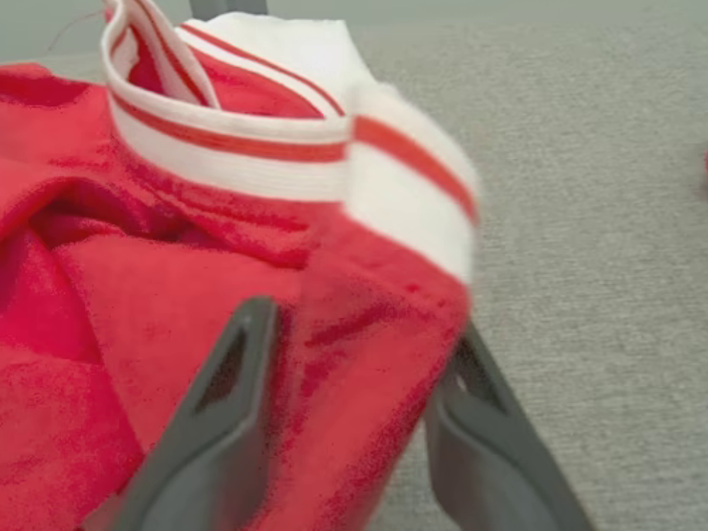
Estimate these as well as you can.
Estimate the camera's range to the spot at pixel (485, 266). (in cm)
22.8 cm
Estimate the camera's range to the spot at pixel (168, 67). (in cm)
19.1 cm
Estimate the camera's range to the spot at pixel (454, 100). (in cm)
31.2 cm
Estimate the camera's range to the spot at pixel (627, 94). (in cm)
31.1 cm
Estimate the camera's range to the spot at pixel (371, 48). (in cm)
36.7 cm
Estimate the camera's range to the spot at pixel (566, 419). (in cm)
18.7 cm
